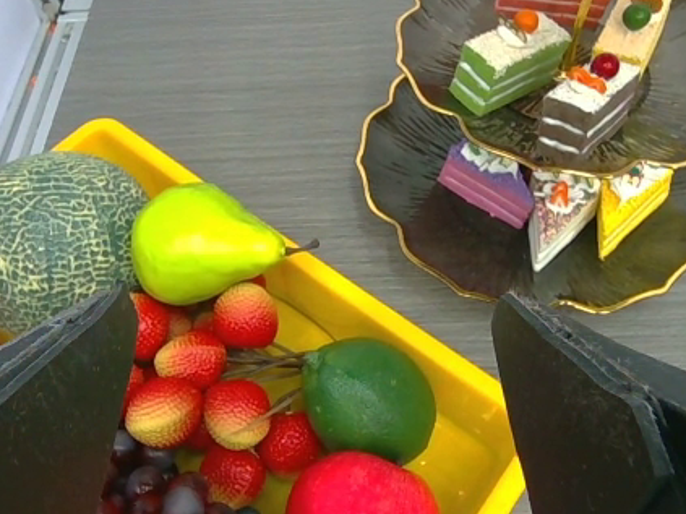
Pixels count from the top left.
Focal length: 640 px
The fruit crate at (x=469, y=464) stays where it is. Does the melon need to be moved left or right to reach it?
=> Right.
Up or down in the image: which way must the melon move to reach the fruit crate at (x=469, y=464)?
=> Down.
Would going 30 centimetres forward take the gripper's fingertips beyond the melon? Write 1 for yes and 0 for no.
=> 1
